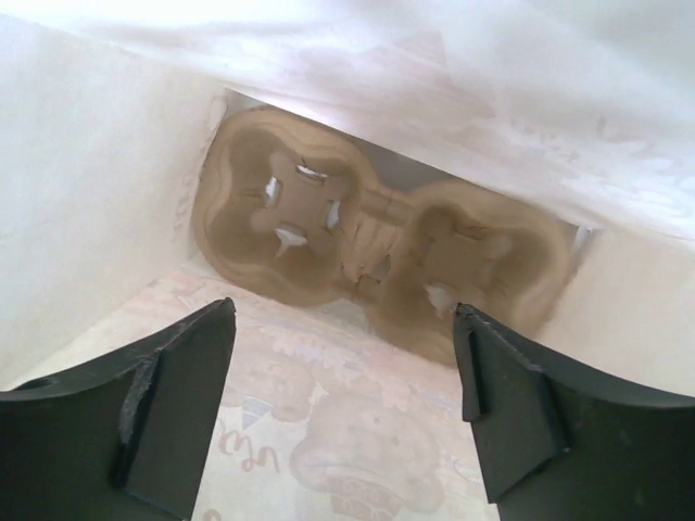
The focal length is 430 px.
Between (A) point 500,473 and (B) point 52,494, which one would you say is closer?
(B) point 52,494

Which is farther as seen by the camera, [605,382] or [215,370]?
[215,370]

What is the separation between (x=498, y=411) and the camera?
0.100 meters

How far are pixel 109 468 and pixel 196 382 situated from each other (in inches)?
1.52

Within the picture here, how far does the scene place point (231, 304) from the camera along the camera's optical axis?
14.4 cm

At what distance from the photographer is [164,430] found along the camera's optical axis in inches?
3.59

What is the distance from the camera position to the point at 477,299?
0.261m

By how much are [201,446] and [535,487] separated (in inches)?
3.27

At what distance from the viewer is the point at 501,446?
0.098 meters

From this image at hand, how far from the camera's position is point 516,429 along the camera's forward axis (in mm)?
90

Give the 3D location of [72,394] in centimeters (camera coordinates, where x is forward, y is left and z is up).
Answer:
(6.2, 4.1, -2.0)

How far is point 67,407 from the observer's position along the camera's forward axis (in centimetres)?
6.0

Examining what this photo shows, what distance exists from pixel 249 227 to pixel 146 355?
178 mm

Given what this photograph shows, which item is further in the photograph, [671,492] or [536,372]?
[536,372]

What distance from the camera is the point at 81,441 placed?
0.206 ft

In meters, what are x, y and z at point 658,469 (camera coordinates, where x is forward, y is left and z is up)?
(0.054, -0.040, -0.027)

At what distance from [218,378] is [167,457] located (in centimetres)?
3.7

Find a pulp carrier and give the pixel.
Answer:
(369, 255)
